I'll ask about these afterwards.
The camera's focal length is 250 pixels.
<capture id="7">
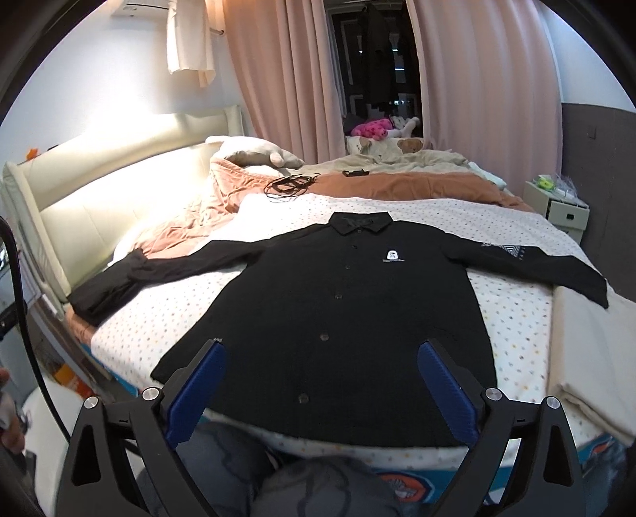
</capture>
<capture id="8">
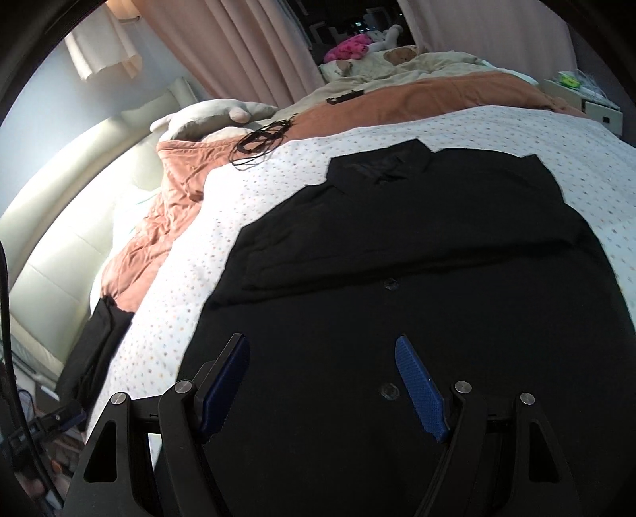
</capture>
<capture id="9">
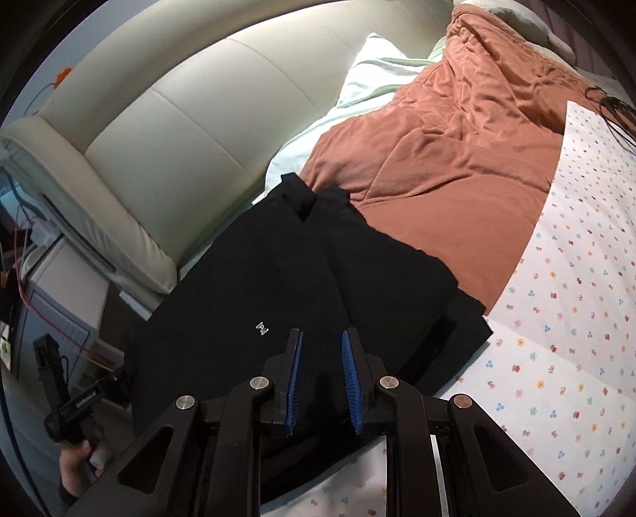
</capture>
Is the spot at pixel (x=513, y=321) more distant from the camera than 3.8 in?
yes
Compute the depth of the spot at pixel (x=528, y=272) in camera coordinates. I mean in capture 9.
roughly 6 in
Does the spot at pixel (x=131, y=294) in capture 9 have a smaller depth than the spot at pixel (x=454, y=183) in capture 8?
no
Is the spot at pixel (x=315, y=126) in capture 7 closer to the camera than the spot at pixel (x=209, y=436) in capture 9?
no
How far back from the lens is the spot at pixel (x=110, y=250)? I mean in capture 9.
roughly 13 in
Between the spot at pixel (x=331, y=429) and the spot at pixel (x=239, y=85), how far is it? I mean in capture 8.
roughly 64 in
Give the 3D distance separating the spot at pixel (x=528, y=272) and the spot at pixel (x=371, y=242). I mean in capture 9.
roughly 5 in
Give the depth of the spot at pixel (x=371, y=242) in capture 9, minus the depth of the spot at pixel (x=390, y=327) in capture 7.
-8 in
